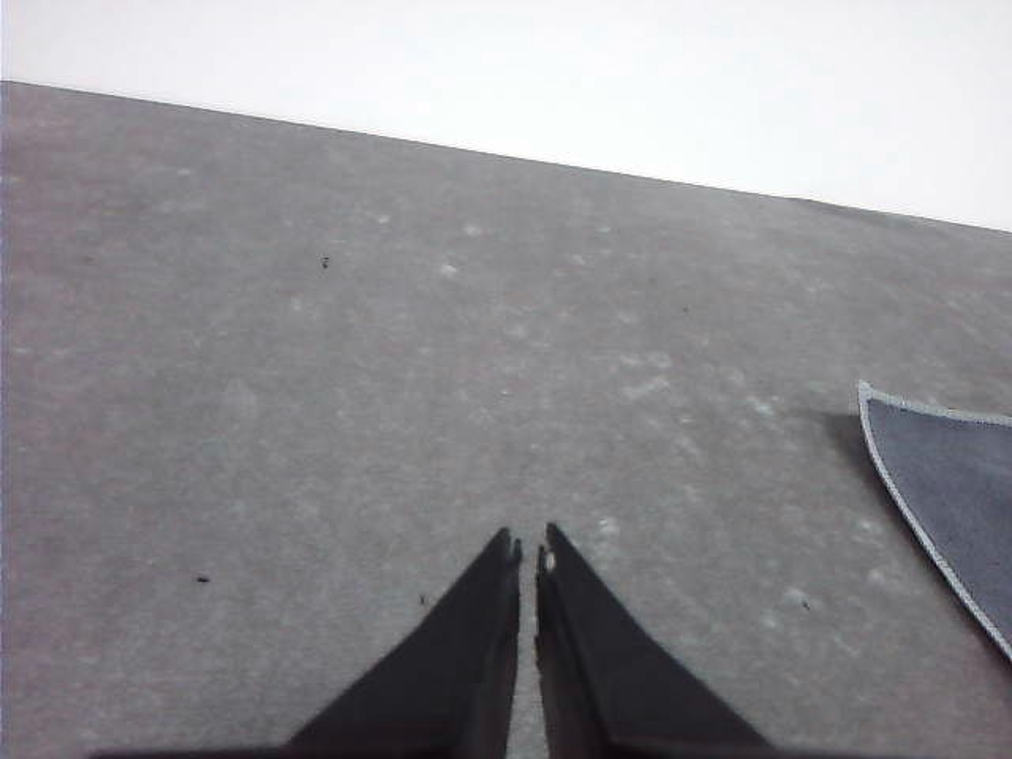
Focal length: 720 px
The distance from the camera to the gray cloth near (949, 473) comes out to 0.378 m.
